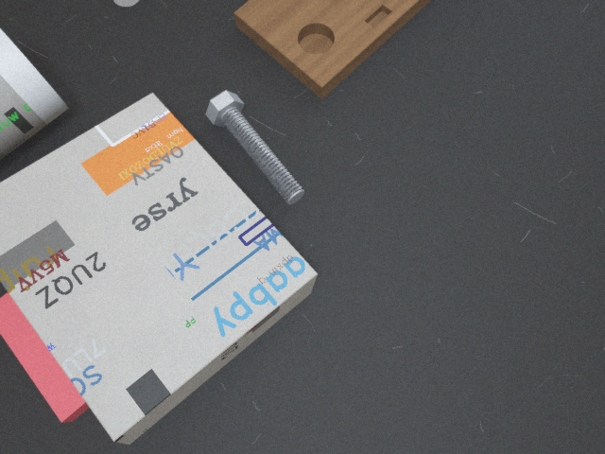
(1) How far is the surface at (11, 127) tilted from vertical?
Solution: About 8°.
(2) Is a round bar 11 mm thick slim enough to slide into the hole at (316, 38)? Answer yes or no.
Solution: Yes.
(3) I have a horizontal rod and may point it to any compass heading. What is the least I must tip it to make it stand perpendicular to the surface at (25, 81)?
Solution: About 38°.
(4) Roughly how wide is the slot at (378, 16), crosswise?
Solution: About 7 mm.
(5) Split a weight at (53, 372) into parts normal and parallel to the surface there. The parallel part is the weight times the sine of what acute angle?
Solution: About 0°.
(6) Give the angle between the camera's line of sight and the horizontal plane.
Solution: About 72°.
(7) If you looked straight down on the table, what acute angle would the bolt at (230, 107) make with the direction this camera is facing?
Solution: About 33°.
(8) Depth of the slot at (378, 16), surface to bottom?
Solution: About 5 mm.
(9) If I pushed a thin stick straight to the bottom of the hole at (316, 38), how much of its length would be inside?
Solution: About 10 mm.
